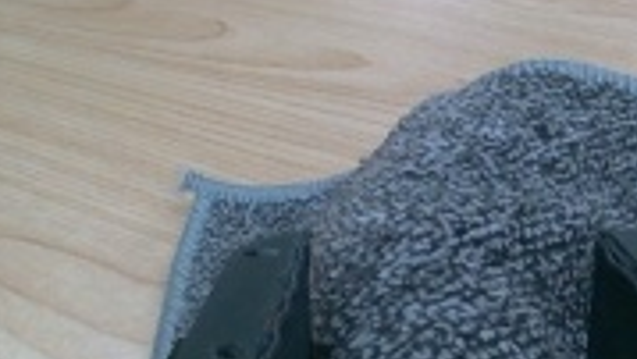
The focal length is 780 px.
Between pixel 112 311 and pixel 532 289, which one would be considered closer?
pixel 532 289

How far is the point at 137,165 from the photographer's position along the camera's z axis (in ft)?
0.705

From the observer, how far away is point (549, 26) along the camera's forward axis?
0.239 m

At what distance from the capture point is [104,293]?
182mm

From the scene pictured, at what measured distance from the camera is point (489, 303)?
9.8cm

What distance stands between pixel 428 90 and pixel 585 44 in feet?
0.170

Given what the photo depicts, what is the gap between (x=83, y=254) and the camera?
0.193m

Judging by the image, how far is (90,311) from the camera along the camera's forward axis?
0.179 meters

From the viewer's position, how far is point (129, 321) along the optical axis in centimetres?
17.5

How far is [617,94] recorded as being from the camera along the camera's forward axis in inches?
6.33

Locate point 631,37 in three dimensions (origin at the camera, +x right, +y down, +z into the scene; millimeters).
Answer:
(95, -43, 230)

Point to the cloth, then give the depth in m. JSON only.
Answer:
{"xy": [492, 353], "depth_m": 0.091}

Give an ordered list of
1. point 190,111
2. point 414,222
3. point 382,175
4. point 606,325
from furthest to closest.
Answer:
point 190,111 → point 382,175 → point 414,222 → point 606,325

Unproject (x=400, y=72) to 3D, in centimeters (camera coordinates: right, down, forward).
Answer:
(2.5, -3.1, 23.1)

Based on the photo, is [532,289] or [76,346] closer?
[532,289]

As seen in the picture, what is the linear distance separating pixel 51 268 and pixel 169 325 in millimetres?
39

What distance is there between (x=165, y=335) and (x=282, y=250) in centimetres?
8.0

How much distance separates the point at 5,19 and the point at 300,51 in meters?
0.108
